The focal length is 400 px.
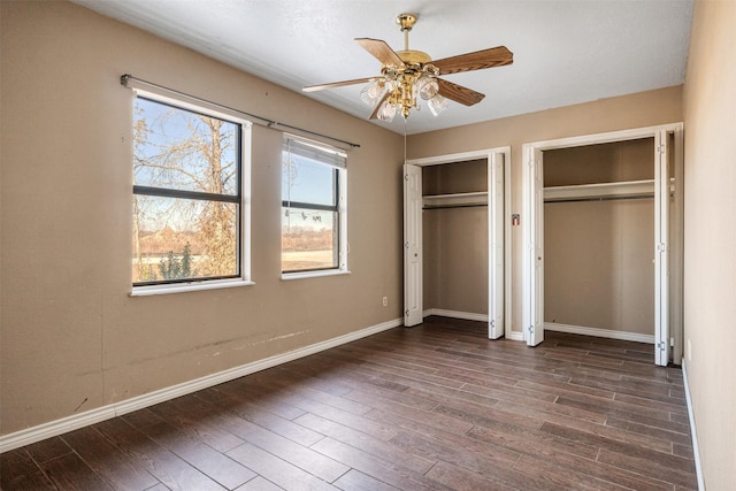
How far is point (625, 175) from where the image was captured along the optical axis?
16.0 feet

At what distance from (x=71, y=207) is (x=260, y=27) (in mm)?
1781

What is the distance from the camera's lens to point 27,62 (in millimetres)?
2381

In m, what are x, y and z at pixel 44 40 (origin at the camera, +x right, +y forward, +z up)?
(-1.98, 2.45, 1.25)

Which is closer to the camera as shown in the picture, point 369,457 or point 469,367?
point 369,457

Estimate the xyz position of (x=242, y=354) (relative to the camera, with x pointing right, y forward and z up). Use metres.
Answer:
(-1.13, 3.61, -0.98)

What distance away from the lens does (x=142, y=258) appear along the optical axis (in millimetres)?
3023

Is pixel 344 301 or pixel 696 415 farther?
pixel 344 301

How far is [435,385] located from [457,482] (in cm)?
134

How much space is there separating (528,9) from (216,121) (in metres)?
2.58

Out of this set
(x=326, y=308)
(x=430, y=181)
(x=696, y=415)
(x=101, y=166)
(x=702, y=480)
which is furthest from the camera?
(x=430, y=181)

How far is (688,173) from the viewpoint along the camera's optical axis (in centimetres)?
324

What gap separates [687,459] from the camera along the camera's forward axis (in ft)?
7.23

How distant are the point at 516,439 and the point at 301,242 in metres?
2.76

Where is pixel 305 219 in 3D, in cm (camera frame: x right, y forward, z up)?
(-68, 433, 29)

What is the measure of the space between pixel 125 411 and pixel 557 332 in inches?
189

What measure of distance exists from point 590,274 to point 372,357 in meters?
3.04

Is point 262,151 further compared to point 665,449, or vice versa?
point 262,151

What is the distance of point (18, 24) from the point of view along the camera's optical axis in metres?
2.35

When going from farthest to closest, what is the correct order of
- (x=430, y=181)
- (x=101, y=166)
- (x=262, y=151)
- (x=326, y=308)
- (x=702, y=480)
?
(x=430, y=181) > (x=326, y=308) > (x=262, y=151) > (x=101, y=166) > (x=702, y=480)

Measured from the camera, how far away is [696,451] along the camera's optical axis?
2211 mm

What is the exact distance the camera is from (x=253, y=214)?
12.0 feet

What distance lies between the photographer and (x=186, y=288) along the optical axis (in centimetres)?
319
